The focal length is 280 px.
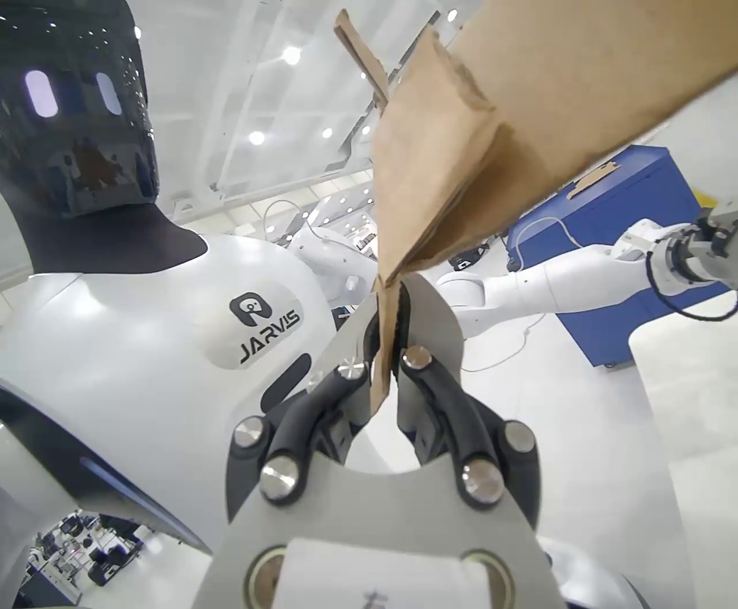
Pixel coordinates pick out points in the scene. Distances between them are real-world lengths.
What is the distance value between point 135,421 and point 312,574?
202mm

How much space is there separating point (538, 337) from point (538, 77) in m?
2.23

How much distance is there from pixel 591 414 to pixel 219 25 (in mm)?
4608

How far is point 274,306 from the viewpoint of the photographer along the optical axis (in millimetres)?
259

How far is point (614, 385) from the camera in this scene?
1262 mm

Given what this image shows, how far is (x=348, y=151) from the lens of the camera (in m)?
6.05

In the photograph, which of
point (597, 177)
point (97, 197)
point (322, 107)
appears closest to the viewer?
point (97, 197)

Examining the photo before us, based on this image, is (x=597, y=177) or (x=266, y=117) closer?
(x=597, y=177)

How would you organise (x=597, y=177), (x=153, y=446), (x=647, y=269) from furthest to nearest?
1. (x=597, y=177)
2. (x=647, y=269)
3. (x=153, y=446)

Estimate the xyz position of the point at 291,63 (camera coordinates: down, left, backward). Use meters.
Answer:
(-3.115, 1.154, -3.675)

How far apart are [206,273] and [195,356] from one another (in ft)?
0.27

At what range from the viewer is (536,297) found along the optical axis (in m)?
0.46

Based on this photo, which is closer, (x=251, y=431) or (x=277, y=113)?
(x=251, y=431)

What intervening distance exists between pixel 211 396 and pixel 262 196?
5.80 m

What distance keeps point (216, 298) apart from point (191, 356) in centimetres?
5.3

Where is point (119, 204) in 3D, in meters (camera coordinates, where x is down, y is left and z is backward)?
(-0.082, 0.246, -0.250)

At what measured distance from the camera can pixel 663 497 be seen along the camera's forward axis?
80.0cm

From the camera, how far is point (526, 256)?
3.899ft

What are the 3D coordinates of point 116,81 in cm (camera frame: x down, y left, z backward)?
(-19.1, 23.9, -22.8)

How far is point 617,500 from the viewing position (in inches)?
34.59

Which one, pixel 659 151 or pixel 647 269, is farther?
pixel 659 151

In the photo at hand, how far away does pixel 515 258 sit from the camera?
1218 mm

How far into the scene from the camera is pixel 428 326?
99 millimetres
